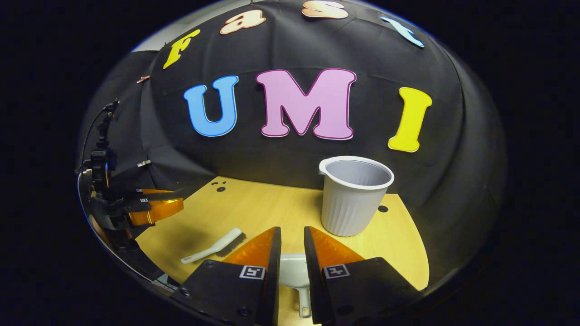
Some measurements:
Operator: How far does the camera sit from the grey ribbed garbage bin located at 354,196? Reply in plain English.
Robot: About 33.4cm.
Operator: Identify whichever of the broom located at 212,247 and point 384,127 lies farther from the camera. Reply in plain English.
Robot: That's point 384,127.
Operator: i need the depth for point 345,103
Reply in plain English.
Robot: It's about 44.3cm away.
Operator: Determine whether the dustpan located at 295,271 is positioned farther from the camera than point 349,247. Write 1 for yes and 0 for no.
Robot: 0
